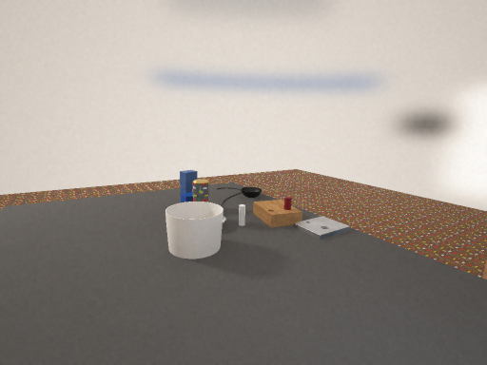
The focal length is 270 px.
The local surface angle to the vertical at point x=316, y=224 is 90 degrees.
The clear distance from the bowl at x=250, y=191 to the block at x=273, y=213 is 16 cm.
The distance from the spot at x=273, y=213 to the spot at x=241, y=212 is 10 cm.
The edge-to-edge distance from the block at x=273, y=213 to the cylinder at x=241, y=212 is 7 cm.
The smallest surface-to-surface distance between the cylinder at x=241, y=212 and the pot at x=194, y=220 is 12 cm.
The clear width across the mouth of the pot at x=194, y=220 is 14 cm.
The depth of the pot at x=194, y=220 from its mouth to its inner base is 10 cm.
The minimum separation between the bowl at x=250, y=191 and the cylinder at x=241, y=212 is 30 cm.
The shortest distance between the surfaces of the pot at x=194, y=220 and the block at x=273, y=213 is 19 cm.
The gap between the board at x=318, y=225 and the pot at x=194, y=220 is 26 cm.
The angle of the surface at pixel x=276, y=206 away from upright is 89 degrees.
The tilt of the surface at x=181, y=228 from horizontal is 87 degrees.
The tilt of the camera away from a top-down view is 78 degrees.
